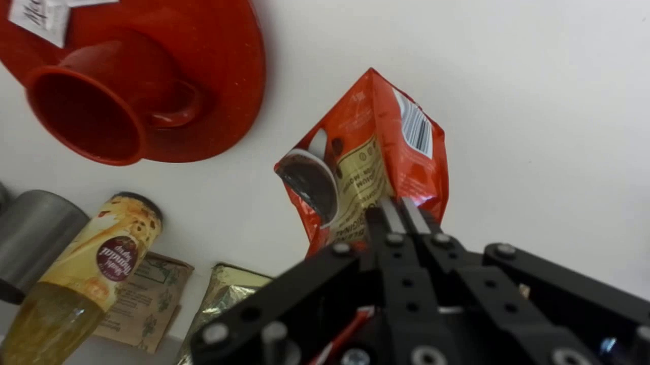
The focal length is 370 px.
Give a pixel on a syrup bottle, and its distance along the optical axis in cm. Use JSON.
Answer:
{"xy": [97, 259], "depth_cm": 41.1}

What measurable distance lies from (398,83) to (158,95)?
0.196m

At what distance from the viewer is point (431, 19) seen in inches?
10.45

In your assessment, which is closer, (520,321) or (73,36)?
(520,321)

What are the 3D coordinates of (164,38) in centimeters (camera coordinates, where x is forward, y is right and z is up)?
(31.7, -13.7, 12.4)

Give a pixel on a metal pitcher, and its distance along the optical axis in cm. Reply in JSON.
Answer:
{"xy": [38, 233], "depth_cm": 49.5}

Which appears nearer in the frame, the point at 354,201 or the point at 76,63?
the point at 354,201

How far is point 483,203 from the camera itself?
0.373 m

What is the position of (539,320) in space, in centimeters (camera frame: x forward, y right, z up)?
(8.5, 4.9, -3.1)

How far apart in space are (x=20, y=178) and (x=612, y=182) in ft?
2.262

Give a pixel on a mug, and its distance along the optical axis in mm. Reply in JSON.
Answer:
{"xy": [87, 114], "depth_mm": 321}

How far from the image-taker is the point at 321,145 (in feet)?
0.626

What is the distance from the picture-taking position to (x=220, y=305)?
0.514 metres

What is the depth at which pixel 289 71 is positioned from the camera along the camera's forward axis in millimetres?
316

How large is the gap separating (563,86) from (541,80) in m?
0.017

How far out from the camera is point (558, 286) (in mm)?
105

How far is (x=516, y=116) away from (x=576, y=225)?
14.8cm

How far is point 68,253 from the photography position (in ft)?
1.353

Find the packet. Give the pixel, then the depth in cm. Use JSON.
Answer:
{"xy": [355, 167], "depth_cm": 17.8}

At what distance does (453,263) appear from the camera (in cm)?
11.4

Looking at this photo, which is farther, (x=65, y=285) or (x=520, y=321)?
(x=65, y=285)
